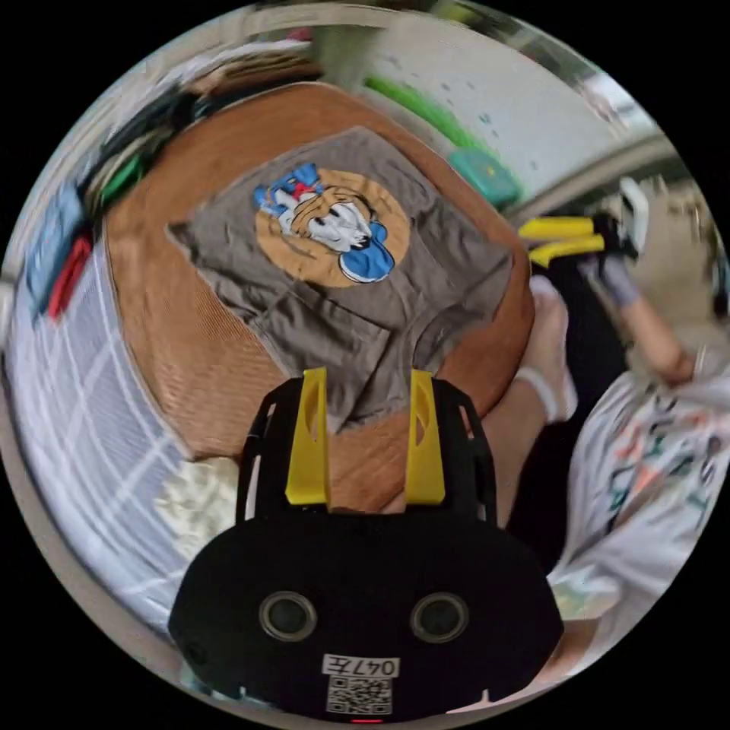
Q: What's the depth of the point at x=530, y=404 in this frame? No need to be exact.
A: Roughly 48 centimetres.
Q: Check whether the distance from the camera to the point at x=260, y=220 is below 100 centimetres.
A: Yes
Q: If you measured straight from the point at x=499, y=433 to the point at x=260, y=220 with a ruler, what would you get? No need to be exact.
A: Just about 84 centimetres.
